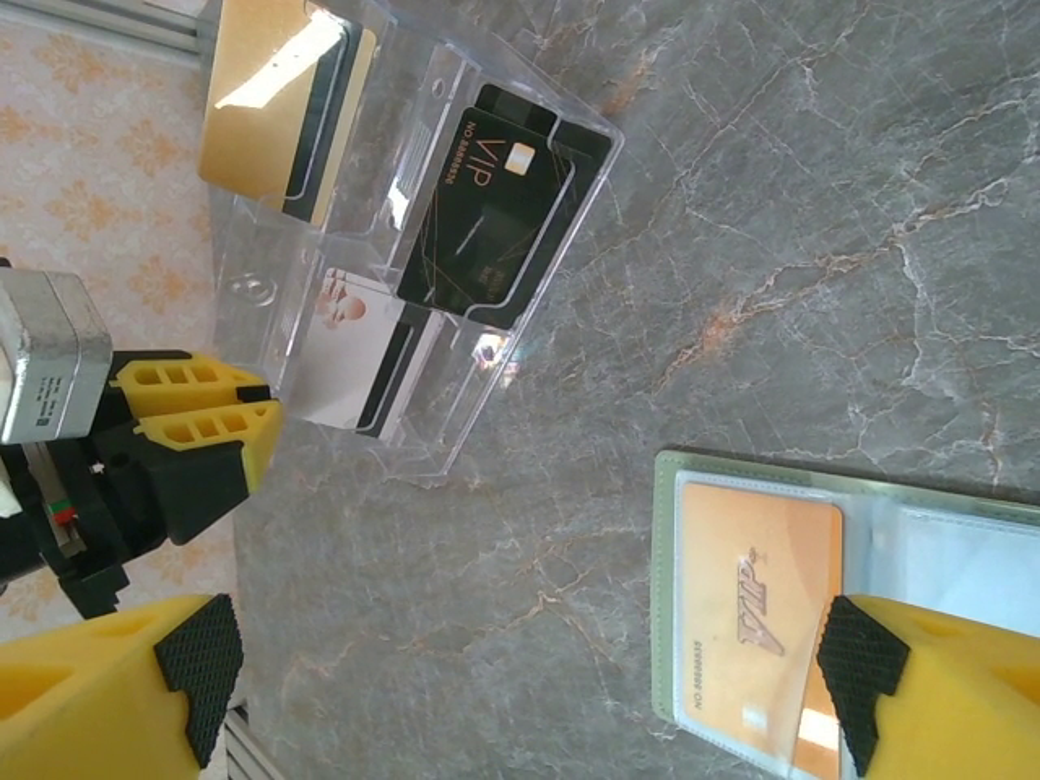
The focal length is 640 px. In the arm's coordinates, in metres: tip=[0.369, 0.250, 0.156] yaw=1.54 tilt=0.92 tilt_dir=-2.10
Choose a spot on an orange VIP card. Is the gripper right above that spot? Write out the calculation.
Orange VIP card: pixel (756, 610)
Where the gripper would land: (885, 487)
Offset right in the picture ≈ -0.035 m
Offset up in the picture ≈ -0.045 m
Picture right, in the arm's axes = (cos(yaw), sin(yaw)) = (cos(1.54), sin(1.54)) = (0.031, 1.000)
Picture up, in the arm's axes = (-sin(yaw), cos(yaw)) = (-1.000, 0.031)
Move = offset right × picture right + offset up × picture up = -0.035 × (0.031, 1.000) + (-0.045) × (-1.000, 0.031) = (0.044, -0.036) m
New position = tip + move = (0.369, 0.250) + (0.044, -0.036) = (0.413, 0.214) m
Distance to move = √(0.044² + (-0.036)²) = 0.057 m
Lined up (within 0.02 m)? 0.057 ≥ 0.02, so no
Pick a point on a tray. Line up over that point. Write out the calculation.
Tray: pixel (463, 415)
Where the gripper would land: (885, 487)
Offset right in the picture ≈ -0.199 m
Offset up in the picture ≈ 0.005 m
Picture right, in the arm's axes = (cos(yaw), sin(yaw)) = (cos(1.54), sin(1.54)) = (0.031, 1.000)
Picture up, in the arm's axes = (-sin(yaw), cos(yaw)) = (-1.000, 0.031)
Move = offset right × picture right + offset up × picture up = -0.199 × (0.031, 1.000) + 0.005 × (-1.000, 0.031) = (-0.011, -0.199) m
New position = tip + move = (0.369, 0.250) + (-0.011, -0.199) = (0.358, 0.051) m
Distance to move = √((-0.011)² + (-0.199)²) = 0.199 m
Already lined up (within 0.02 m)? 0.199 ≥ 0.02, so no
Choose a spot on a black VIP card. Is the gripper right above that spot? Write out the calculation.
Black VIP card: pixel (496, 212)
Where the gripper would land: (885, 487)
Offset right in the picture ≈ -0.133 m
Offset up in the picture ≈ 0.094 m
Picture right, in the arm's axes = (cos(yaw), sin(yaw)) = (cos(1.54), sin(1.54)) = (0.031, 1.000)
Picture up, in the arm's axes = (-sin(yaw), cos(yaw)) = (-1.000, 0.031)
Move = offset right × picture right + offset up × picture up = -0.133 × (0.031, 1.000) + 0.094 × (-1.000, 0.031) = (-0.098, -0.130) m
New position = tip + move = (0.369, 0.250) + (-0.098, -0.130) = (0.271, 0.120) m
Distance to move = √((-0.098)² + (-0.130)²) = 0.163 m
Lined up (within 0.02 m)? 0.163 ≥ 0.02, so no
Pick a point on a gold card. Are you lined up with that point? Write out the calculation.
Gold card: pixel (277, 106)
Where the gripper would land: (885, 487)
Offset right in the picture ≈ -0.193 m
Offset up in the picture ≈ 0.137 m
Picture right, in the arm's axes = (cos(yaw), sin(yaw)) = (cos(1.54), sin(1.54)) = (0.031, 1.000)
Picture up, in the arm's axes = (-sin(yaw), cos(yaw)) = (-1.000, 0.031)
Move = offset right × picture right + offset up × picture up = -0.193 × (0.031, 1.000) + 0.137 × (-1.000, 0.031) = (-0.143, -0.189) m
New position = tip + move = (0.369, 0.250) + (-0.143, -0.189) = (0.226, 0.061) m
Distance to move = √((-0.143)² + (-0.189)²) = 0.237 m
Lined up (within 0.02 m)? 0.237 ≥ 0.02, so no
